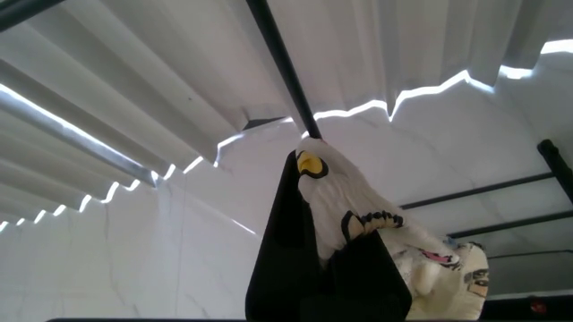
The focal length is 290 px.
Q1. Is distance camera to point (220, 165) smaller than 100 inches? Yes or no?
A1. Yes

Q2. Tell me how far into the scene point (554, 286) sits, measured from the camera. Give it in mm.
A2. 893 millimetres

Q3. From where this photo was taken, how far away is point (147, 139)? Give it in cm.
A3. 138.1 centimetres

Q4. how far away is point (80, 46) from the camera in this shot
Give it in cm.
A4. 95.7 centimetres

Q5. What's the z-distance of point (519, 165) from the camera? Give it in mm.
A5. 1072 millimetres

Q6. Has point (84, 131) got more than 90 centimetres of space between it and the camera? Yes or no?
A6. Yes

